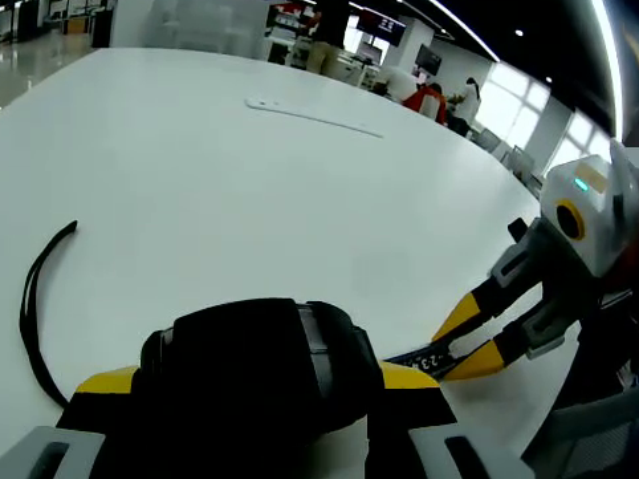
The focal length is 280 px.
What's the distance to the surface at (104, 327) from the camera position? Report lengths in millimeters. 117mm or so.
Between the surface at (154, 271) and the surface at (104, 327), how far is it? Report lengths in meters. My estimate is 0.050m.
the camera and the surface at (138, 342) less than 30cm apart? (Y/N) Y
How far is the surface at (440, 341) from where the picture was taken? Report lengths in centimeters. Its depth is about 18.8cm.
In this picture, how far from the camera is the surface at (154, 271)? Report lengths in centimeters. 15.5cm, roughly.
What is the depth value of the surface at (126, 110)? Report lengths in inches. I'd estimate 11.1in.
